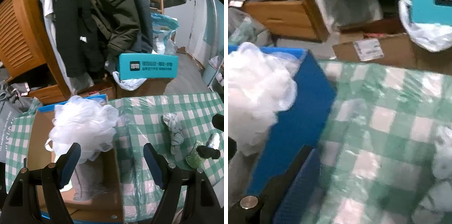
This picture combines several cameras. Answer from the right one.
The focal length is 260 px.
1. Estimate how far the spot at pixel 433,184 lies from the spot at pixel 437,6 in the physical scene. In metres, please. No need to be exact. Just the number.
0.35
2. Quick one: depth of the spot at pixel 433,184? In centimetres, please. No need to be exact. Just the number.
30
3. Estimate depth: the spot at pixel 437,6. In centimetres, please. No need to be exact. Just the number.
46
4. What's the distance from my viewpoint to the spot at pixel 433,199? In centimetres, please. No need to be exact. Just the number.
27
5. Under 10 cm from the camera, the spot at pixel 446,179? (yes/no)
no
